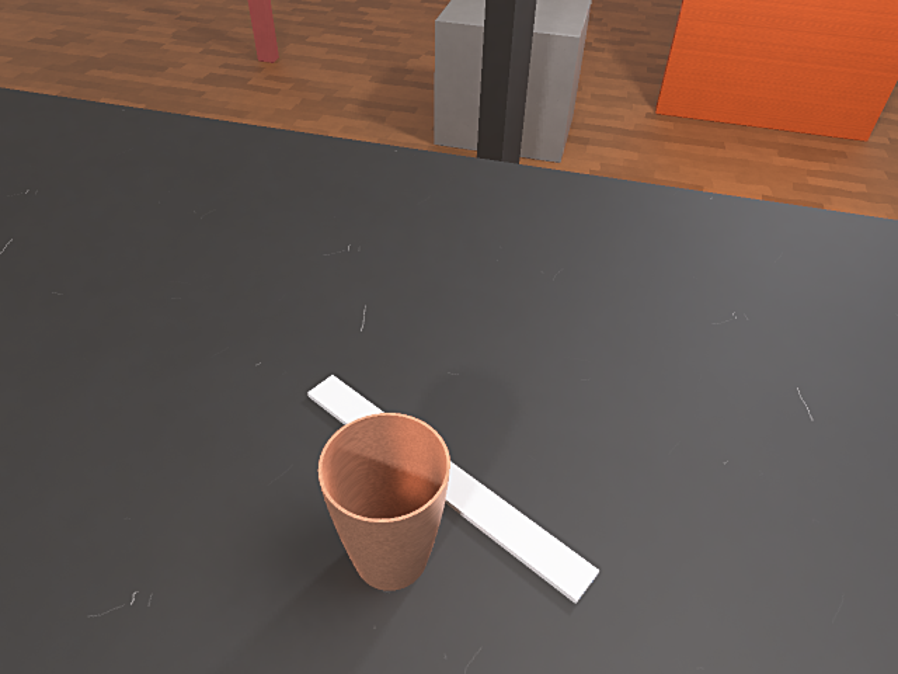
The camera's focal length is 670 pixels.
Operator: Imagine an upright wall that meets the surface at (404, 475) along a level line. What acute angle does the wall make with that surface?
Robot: Approx. 7°
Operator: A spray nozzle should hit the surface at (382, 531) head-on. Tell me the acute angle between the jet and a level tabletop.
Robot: Approx. 3°
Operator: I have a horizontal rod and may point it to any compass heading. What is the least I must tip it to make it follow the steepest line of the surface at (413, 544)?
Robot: Approx. 84°
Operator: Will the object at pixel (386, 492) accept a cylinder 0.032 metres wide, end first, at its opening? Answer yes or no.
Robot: Yes
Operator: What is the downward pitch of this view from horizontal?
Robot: Approx. 44°
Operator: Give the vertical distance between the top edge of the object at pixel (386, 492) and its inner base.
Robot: Approx. 0.070 metres
